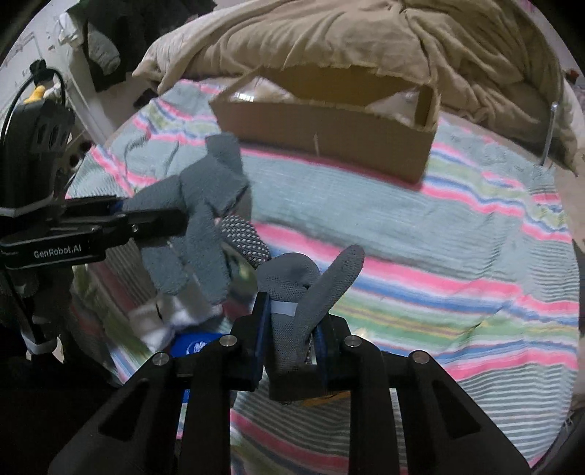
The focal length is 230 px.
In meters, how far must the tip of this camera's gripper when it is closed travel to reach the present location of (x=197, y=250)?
0.069

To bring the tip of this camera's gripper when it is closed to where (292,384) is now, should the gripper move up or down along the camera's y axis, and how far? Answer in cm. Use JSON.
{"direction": "down", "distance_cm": 3.6}

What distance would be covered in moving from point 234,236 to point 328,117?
0.133 m

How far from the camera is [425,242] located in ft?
0.539

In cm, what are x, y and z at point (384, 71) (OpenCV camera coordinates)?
(19.5, -34.3, 33.3)

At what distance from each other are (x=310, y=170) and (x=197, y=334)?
19.2cm

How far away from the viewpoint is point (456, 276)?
0.143 meters

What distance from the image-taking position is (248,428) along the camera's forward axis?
12.8cm

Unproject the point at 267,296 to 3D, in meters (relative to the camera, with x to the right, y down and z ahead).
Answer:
(-0.011, 0.030, 0.114)

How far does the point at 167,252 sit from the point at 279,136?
6.78 inches

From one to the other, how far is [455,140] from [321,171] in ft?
0.670

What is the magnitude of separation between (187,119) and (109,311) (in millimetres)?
382

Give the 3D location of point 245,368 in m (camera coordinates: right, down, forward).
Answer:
(-0.015, 0.044, 0.068)

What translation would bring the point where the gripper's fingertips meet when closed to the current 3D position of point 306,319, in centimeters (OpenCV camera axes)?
(0.7, -0.2, -3.6)

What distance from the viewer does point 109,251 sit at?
196 millimetres

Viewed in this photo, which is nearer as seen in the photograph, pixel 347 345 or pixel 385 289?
pixel 347 345

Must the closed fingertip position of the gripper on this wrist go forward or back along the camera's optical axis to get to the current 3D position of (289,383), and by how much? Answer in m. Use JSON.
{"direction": "back", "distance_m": 0.032}

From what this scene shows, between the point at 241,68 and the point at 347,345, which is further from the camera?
the point at 241,68

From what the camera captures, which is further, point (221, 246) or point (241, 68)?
point (241, 68)

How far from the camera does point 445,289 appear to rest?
144 mm

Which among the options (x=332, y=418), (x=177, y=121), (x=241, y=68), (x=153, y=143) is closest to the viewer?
(x=332, y=418)

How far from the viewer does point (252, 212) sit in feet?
0.692

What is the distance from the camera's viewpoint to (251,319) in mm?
95

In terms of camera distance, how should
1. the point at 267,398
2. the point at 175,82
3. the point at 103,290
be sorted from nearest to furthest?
the point at 267,398 → the point at 103,290 → the point at 175,82

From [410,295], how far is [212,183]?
0.557 feet

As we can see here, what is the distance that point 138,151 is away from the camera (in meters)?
0.323

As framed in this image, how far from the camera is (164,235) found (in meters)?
0.139
